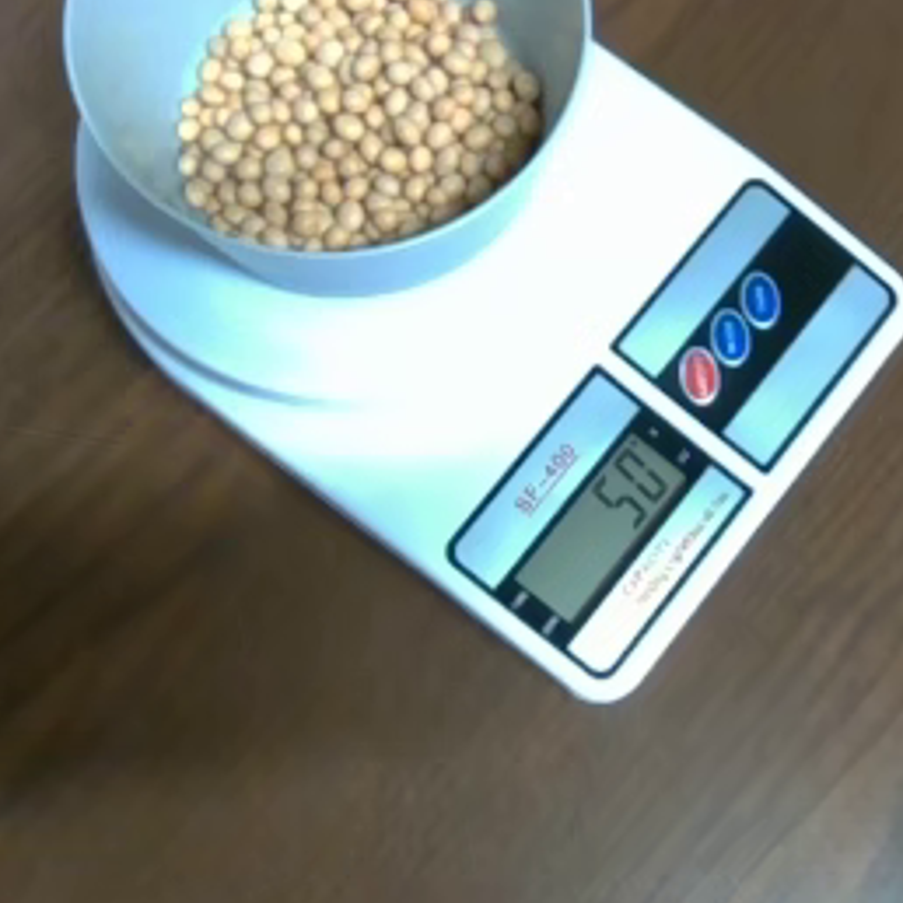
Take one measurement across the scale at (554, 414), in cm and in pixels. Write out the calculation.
True size ≈ 15.2 cm
Edge pixels: (304, 480), (625, 65)
Apparent size = √((625 − 304)² + (480 − 65)²) = 525 px
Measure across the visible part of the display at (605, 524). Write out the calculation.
True size ≈ 5.1 cm
Edge pixels: (544, 601), (660, 456)
Apparent size = √((660 − 544)² + (601 − 456)²) = 186 px
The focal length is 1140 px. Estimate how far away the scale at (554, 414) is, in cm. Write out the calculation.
Distance from the camera = focal length × true size / apparent size = 1140 × 15.2 / 525 = 33.0 cm
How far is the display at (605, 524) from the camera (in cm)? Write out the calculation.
Distance from the camera = focal length × true size / apparent size = 1140 × 5.1 / 186 = 31.3 cm
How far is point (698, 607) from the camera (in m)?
0.321
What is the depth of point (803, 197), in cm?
32.5
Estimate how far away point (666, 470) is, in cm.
31.0
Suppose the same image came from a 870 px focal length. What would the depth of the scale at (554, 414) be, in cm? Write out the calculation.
Distance from the camera = focal length × true size / apparent size = 870 × 15.2 / 525 = 25.2 cm
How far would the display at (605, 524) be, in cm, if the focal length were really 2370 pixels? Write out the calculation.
Distance from the camera = focal length × true size / apparent size = 2370 × 5.1 / 186 = 65.0 cm
